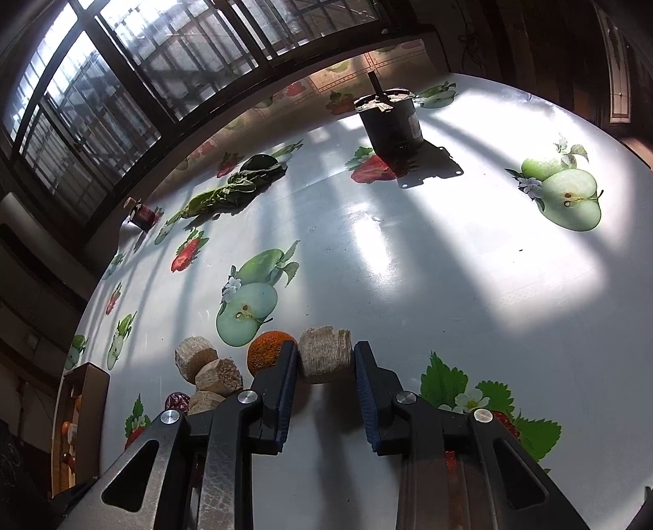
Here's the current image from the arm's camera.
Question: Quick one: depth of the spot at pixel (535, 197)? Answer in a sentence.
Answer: The distance between the lens and the spot at pixel (535, 197) is 14.0 centimeters.

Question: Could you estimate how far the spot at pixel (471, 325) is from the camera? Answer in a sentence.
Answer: The spot at pixel (471, 325) sits 11.5 centimeters from the camera.

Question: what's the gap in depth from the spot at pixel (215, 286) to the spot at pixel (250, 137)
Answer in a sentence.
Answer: The depth gap between the spot at pixel (215, 286) and the farther spot at pixel (250, 137) is 25.0 centimeters.

